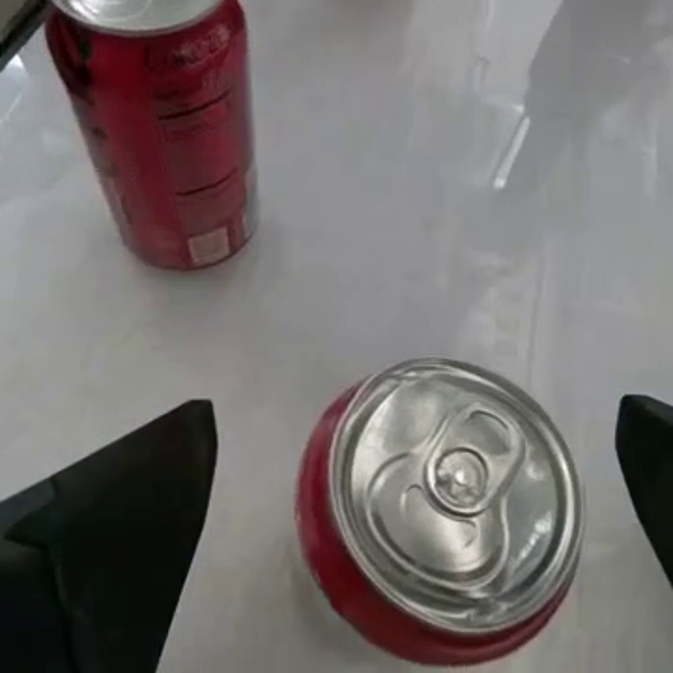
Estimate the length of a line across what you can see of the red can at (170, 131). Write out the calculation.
Actual size ≈ 5.8 cm
Opposite edges: (85, 137), (252, 126)
Size in the image = √((252 - 85)² + (137 - 126)²) = 167 px
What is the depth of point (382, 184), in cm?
32.4
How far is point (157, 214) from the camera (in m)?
0.24
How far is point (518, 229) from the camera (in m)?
0.32
